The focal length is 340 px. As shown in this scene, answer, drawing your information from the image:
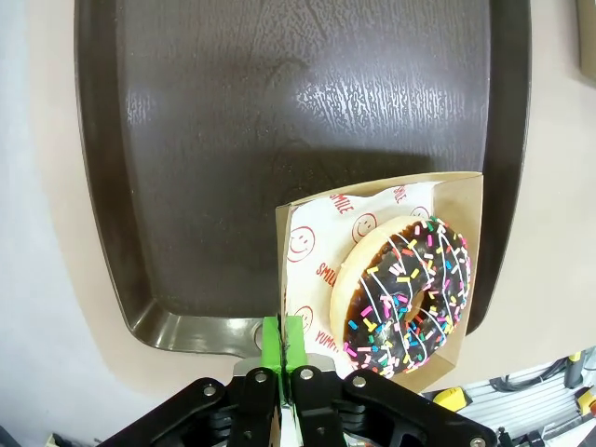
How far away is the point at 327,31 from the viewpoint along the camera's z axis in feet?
0.59

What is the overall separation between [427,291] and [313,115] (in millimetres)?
124

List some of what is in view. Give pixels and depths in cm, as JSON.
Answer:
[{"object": "dark tray", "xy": [205, 168], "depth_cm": 21.3}]

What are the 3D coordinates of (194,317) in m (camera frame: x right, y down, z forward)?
(-0.080, 0.071, 0.262)

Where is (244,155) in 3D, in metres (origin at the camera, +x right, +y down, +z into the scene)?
(-0.030, -0.048, 0.210)

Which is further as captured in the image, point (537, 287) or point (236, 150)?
point (537, 287)

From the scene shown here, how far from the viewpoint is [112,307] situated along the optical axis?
262 millimetres

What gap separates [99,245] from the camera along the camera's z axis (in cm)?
23.5

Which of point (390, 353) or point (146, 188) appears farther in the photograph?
point (146, 188)

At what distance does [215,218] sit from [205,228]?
11 mm

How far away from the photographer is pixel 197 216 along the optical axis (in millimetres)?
227

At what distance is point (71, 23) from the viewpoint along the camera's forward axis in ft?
0.55

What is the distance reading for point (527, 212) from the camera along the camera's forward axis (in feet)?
0.77

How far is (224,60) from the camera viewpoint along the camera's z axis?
18.5 cm

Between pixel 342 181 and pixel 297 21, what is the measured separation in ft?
0.35

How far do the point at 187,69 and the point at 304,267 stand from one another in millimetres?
140

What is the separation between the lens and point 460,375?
12.12 inches

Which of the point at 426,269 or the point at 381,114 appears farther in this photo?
the point at 381,114
